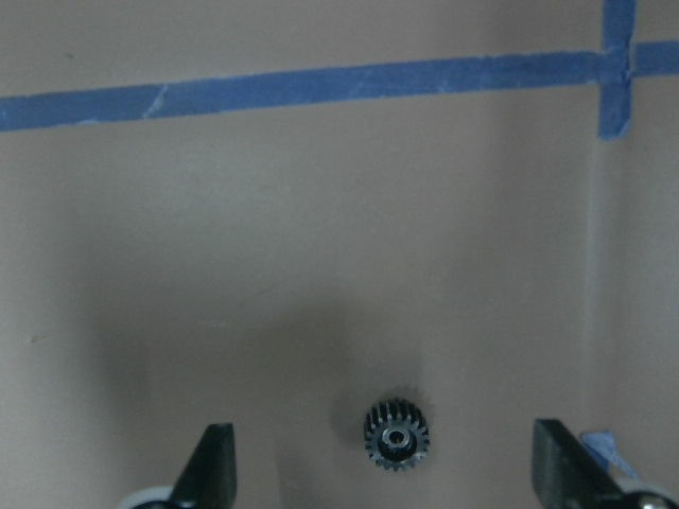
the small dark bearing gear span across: 0.021 metres
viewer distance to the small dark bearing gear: 0.167 metres
